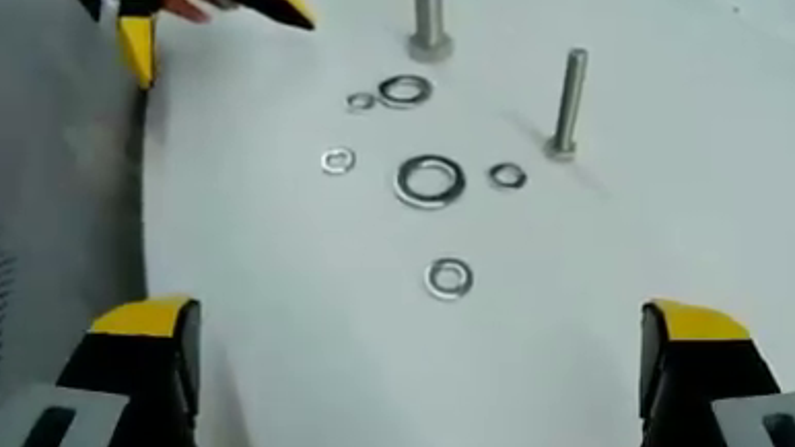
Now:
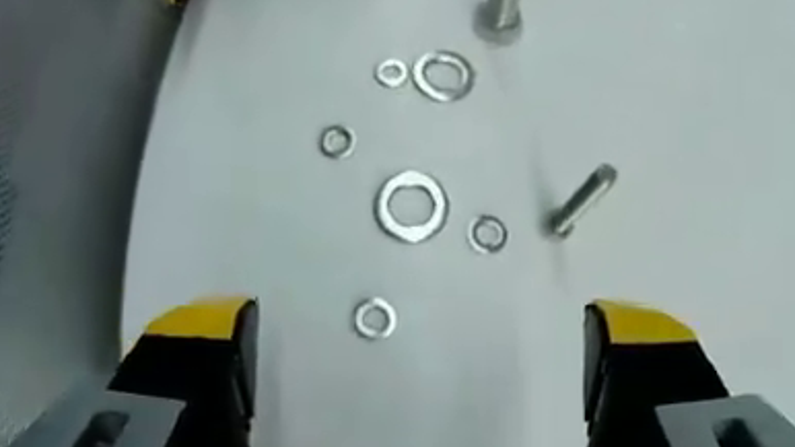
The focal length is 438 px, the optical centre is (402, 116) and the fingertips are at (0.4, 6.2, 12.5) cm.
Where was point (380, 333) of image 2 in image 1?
[456, 292]
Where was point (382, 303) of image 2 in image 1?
[446, 261]
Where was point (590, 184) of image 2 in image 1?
[568, 77]
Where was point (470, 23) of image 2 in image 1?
[408, 52]
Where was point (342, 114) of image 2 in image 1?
[333, 140]
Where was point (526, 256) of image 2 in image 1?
[547, 181]
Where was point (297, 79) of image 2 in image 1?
[280, 130]
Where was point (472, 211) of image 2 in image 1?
[482, 165]
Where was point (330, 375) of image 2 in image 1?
[416, 344]
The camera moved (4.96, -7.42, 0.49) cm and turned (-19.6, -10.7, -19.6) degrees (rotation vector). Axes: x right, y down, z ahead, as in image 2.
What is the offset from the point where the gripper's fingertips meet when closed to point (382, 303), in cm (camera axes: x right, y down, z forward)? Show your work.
Match in image 1: (446, 261)
Lens distortion: small
Corrected for the turn = (446, 261) rotated by (19.6, 10.7, 19.6) degrees = (500, 130)
Shift in y = 130 - 303 = -173 px
Pixels from centre = 130 - 116 = 14 px
Depth = (focal length * move down - pixels from centre * move ahead) / shift = (438 * (-7.42) - 14 * 0.49) / (-173) = (-3249.96 - 6.86) / (-173) = -3256.82 / (-173) = 18.8 cm
Right of the camera ~ -0.9 cm
Down from the camera ~ 8.6 cm
From the fingertips = (right, down, depth) - fingertips = (-0.9, 8.6, 18.8) - (0.4, 6.2, 12.5) = (-1.3, 2.4, 6.3) cm
Would closing now pinch that exact spot? no
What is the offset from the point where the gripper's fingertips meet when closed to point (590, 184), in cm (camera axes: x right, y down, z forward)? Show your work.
Match in image 1: (568, 77)
Lens distortion: small
Corrected for the turn = (568, 77) rotated by (19.6, 10.7, 19.6) degrees = (719, -7)
Shift in y = -7 - 184 = -191 px
Pixels from centre = -7 - 116 = -123 px
Depth = (focal length * move down - pixels from centre * move ahead) / shift = (438 * (-7.42) - (-123) * 0.49) / (-191) = (-3249.96 - (-60.27)) / (-191) = -3189.69 / (-191) = 16.7 cm
Right of the camera ~ 7.7 cm
Down from the camera ~ 2.8 cm
From the fingertips = (right, down, depth) - fingertips = (7.7, 2.8, 16.7) - (0.4, 6.2, 12.5) = (7.3, -3.4, 4.2) cm
Would closing now pinch that exact spot? no
